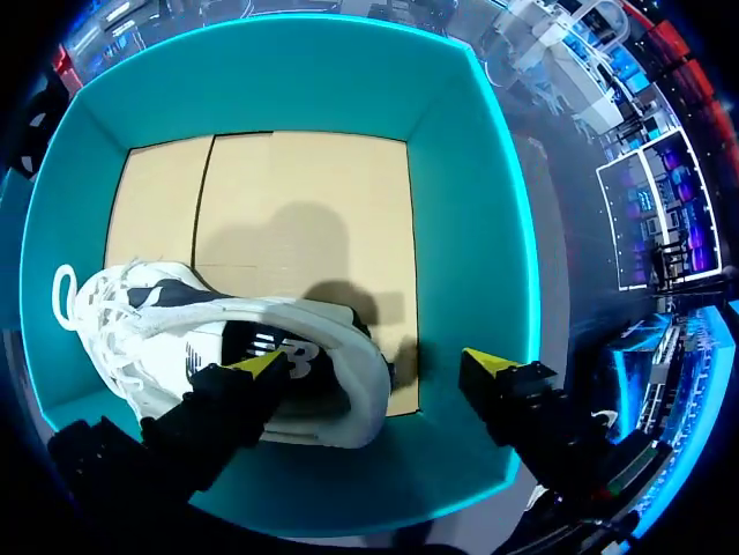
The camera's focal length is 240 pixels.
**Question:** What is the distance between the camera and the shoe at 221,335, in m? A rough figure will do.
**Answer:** 0.10

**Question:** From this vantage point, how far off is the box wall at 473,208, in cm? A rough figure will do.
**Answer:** 14

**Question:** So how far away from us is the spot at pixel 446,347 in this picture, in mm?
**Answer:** 170

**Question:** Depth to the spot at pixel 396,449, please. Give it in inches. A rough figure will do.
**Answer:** 6

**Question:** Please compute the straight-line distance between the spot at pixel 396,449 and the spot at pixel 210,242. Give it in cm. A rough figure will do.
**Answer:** 23

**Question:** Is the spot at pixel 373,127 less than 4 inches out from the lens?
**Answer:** Nope.

